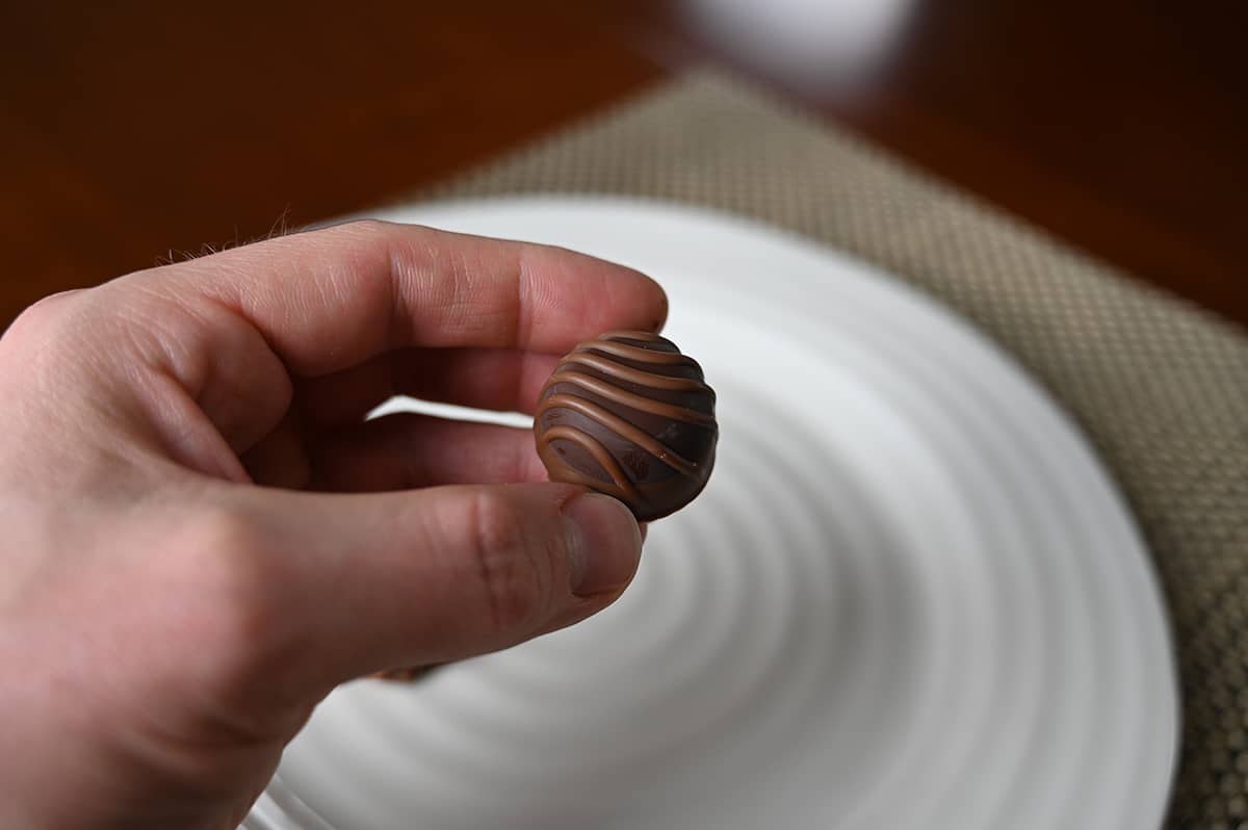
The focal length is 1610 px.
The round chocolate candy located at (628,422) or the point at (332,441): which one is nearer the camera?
the round chocolate candy located at (628,422)
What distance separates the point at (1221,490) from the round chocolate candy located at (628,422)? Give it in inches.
5 in
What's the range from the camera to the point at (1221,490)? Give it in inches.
11 in
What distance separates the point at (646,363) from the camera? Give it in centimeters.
23 cm
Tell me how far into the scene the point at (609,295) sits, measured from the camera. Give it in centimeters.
25 cm
